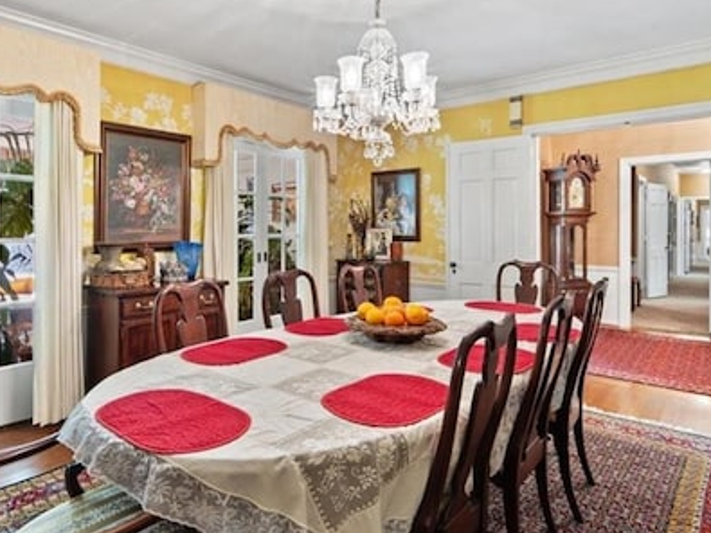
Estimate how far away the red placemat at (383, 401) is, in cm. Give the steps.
Opposite edges: (320, 401), (446, 401)
True size ≈ 37.2 cm
Size in the image = 446 - 320 = 126 px
Focal length ≈ 520 px
Distance = focal length × true size / size in the image = 520 × 37.2 / 126 = 153.5 cm
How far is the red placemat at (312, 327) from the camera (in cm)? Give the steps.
Opposite edges: (284, 328), (348, 328)
True size ≈ 31.8 cm
Size in the image = 348 - 284 = 64 px
Distance = focal length × true size / size in the image = 520 × 31.8 / 64 = 258.4 cm
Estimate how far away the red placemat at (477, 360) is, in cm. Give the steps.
Opposite edges: (438, 355), (533, 360)
True size ≈ 36.0 cm
Size in the image = √((533 - 438)² + (360 - 355)²) = 95 px
Distance = focal length × true size / size in the image = 520 × 36.0 / 95 = 197.1 cm
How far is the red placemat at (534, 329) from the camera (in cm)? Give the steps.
Opposite edges: (517, 332), (579, 332)
True size ≈ 29.7 cm
Size in the image = 579 - 517 = 62 px
Distance = focal length × true size / size in the image = 520 × 29.7 / 62 = 249.1 cm
